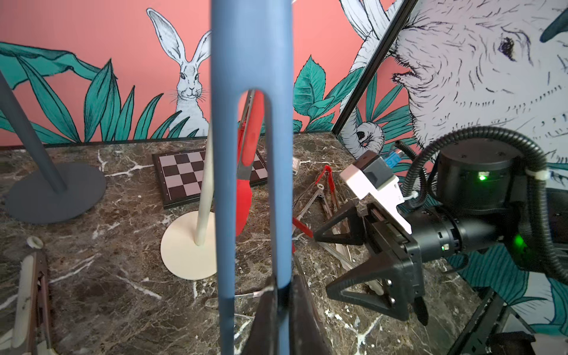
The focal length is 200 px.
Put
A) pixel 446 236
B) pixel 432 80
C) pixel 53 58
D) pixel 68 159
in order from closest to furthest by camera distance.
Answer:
pixel 446 236 → pixel 53 58 → pixel 68 159 → pixel 432 80

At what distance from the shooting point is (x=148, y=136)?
0.581 m

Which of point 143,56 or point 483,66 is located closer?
point 143,56

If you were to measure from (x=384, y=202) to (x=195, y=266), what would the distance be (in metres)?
0.348

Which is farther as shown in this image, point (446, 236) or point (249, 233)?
point (249, 233)

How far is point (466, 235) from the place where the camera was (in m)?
0.217

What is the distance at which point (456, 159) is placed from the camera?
0.194 m

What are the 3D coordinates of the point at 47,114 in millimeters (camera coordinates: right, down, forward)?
(-512, -120, 437)

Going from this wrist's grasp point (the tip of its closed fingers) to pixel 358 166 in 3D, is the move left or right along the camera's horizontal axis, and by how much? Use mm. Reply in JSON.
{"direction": "right", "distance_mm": 88}

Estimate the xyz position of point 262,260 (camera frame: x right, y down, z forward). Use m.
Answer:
(-0.035, 0.180, 0.433)

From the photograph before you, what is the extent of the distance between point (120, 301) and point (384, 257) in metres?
0.395

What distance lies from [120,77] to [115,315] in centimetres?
45.4

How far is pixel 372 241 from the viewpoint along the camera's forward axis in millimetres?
280

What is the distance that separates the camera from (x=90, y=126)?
0.494m

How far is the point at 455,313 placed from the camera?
1.633ft

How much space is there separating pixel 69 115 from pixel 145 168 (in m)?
0.193

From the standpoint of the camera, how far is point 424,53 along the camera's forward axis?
0.657 m

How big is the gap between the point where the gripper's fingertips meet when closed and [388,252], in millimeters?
152

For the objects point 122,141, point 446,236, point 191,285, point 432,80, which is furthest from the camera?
point 432,80

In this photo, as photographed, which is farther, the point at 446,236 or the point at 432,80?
the point at 432,80

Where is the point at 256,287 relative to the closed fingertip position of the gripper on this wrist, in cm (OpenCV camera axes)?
(-4.6, 16.3, 29.9)

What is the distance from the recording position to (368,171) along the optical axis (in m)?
0.213

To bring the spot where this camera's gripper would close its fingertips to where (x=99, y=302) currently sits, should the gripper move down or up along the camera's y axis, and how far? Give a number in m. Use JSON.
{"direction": "down", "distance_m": 0.140}

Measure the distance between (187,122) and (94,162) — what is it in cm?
24.4

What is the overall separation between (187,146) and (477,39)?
0.862m

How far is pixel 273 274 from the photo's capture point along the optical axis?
8.5cm

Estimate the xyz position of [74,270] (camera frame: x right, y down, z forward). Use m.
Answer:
(-0.334, 0.151, 0.325)
